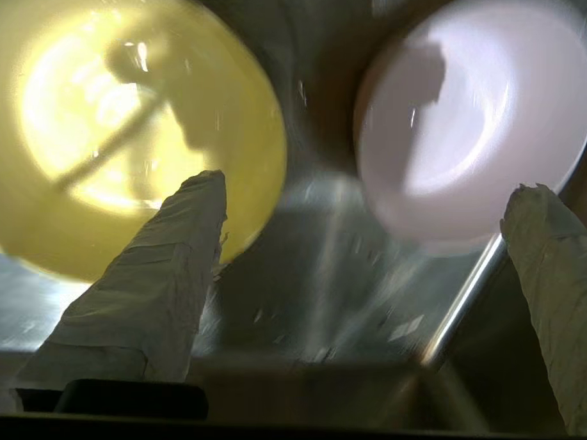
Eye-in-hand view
the point at (9, 76) camera range:
18.9 cm
the point at (474, 371) range from camera:
29.4 cm
the point at (128, 176) depth (from camera):
21.6 cm
dist the point at (474, 371) to the point at (9, 76):
32.9 cm
excess range of the point at (321, 412) relative to the point at (182, 77):
8.2 cm
the point at (38, 22) camera distance:
18.1 cm
